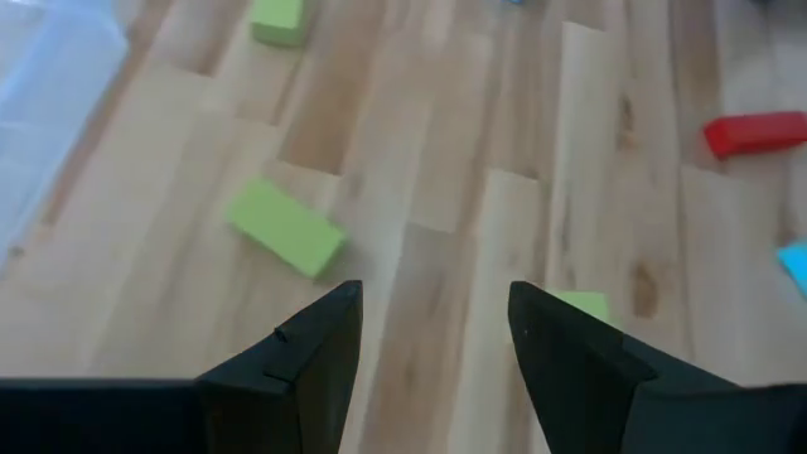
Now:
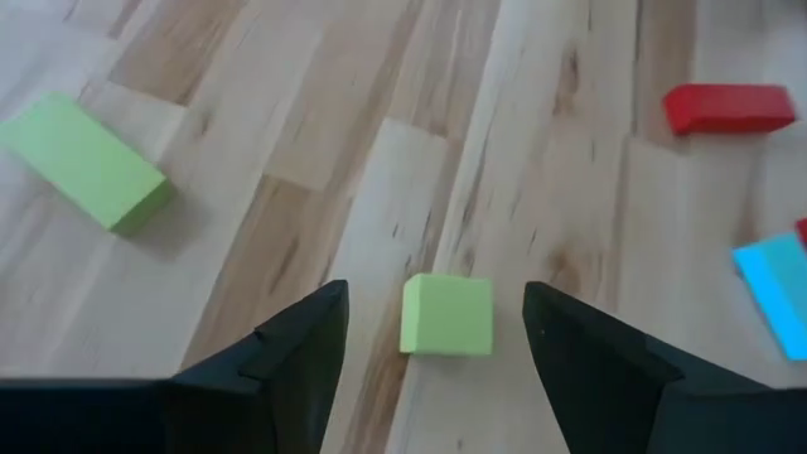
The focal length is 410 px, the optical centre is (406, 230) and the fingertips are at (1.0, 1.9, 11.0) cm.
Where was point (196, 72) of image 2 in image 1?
[342, 146]
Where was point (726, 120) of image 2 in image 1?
[758, 144]
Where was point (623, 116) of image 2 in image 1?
[672, 147]
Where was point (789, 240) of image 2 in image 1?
out of view
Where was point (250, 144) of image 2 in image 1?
[393, 200]
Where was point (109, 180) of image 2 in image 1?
[305, 241]
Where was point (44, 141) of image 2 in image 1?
[253, 214]
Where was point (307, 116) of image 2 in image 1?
[431, 172]
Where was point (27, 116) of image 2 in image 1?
[237, 196]
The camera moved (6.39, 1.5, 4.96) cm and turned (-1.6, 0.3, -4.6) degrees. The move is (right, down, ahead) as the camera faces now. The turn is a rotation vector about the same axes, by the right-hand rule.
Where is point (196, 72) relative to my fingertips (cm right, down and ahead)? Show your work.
In image 1: (342, 146)
Lens distortion: small
Corrected for the turn = (342, 146) rotated by (1.6, -0.3, 4.6) degrees = (347, 129)
Disparity in x = 347 - 196 = 151 px
Pixels from centre = 347 - 406 = -59 px
Depth = (focal length * move right - pixels from centre * move ahead) / disparity = (410 * 6.39 - (-59) * 4.96) / 151 = (2619.9 - (-292.64)) / 151 = 2912.54 / 151 = 19.3 cm
Right of the camera = (x - centre x) * depth / focal length = (196 - 406) * 19.3 / 410 = -9.9 cm
Down from the camera = (y - centre y) * depth / focal length = (72 - 230) * 19.3 / 410 = -7.4 cm
From the fingertips = (right, down, depth) - fingertips = (-9.9, -7.4, 19.3) - (1.0, 1.9, 11.0) = (-10.9, -9.3, 8.3) cm
Would closing now pinch that exact spot? no
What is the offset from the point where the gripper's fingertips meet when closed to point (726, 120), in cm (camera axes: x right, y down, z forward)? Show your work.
In image 1: (758, 144)
Lens distortion: small
Corrected for the turn = (758, 144) rotated by (1.6, -0.3, 4.6) degrees = (762, 161)
Disparity in y = 161 - 120 = 41 px
Pixels from centre = 161 - 230 = -69 px
Depth = (focal length * move down - pixels from centre * move ahead) / disparity = (410 * 1.5 - (-69) * 4.96) / 41 = (615 - (-342.24)) / 41 = 957.24 / 41 = 23.3 cm
Right of the camera: about 18.5 cm
Down from the camera: about -6.4 cm
From the fingertips = (right, down, depth) - fingertips = (18.5, -6.4, 23.3) - (1.0, 1.9, 11.0) = (17.5, -8.3, 12.3) cm
Would closing now pinch that exact spot? no
